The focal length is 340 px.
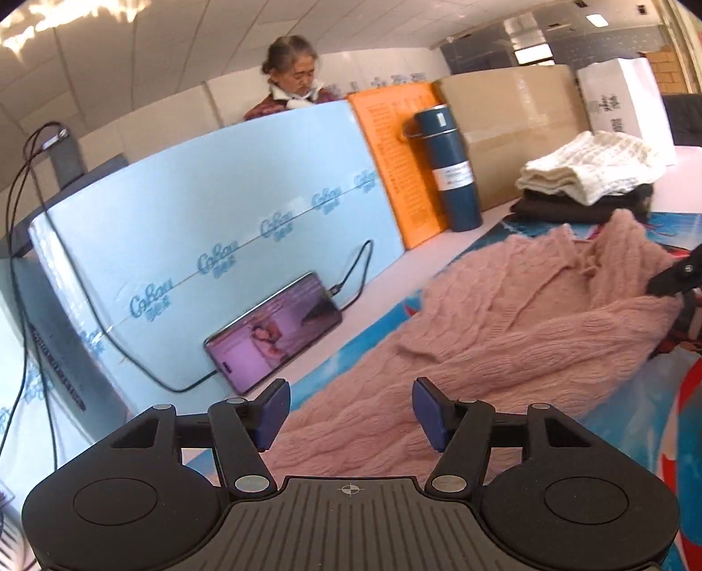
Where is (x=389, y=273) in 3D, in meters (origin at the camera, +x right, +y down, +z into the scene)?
(0.058, -0.019, 0.513)

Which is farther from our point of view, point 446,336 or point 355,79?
point 355,79

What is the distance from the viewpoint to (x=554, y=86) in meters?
0.577

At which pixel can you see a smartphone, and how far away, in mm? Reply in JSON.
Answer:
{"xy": [274, 336], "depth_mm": 369}

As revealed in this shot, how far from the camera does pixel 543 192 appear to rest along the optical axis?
0.438m

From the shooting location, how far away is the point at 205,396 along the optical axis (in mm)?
331

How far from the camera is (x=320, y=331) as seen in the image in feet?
1.311

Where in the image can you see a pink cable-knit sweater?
[522,309]

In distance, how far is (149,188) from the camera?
29.2 centimetres

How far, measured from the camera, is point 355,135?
1.607ft

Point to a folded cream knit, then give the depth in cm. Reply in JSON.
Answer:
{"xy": [594, 167], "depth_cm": 34.8}

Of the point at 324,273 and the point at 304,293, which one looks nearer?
the point at 304,293

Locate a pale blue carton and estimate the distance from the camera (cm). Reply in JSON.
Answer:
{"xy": [207, 228], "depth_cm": 33.7}

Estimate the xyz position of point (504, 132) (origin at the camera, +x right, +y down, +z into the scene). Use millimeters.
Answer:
(309, -313, 580)

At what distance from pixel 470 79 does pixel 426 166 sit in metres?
0.220

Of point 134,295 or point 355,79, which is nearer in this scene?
point 134,295

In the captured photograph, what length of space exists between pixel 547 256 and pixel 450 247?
201 mm

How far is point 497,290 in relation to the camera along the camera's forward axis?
0.305 meters

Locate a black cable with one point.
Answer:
(348, 275)

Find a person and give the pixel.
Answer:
[292, 90]

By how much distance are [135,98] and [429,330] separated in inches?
157.36

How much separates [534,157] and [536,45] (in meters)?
5.239

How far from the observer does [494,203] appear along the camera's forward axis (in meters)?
0.627
